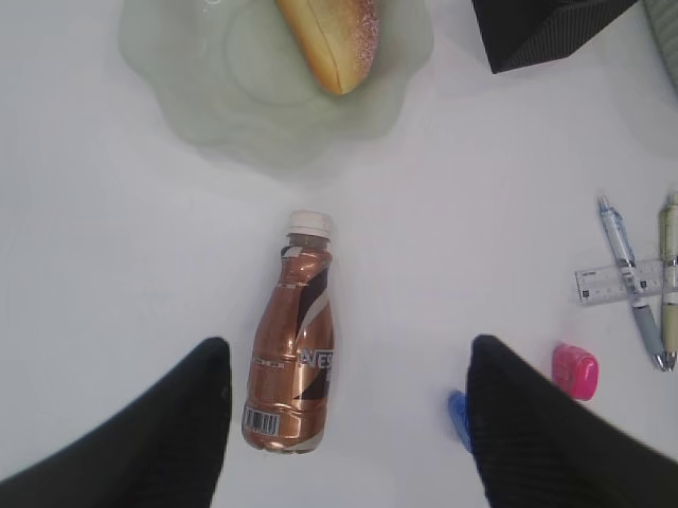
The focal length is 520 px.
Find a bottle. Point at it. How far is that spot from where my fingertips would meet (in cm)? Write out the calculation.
Where the fingertips would meet: at (349, 374), depth ≈ 12.0 cm
Bottle: at (290, 367), depth ≈ 34.6 cm
Forward = object depth - fingertip depth = 34.6 - 12.0 = 22.6 cm
Right of the fingertips ≈ -3.5 cm
Down from the fingertips ≈ 5.5 cm
Total distance = √(forward² + right² + down²) = √(22.6² + (-3.5)² + 5.5²) = 23.5 cm
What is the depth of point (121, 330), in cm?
39.3
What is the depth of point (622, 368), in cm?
42.7
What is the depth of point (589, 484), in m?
0.066
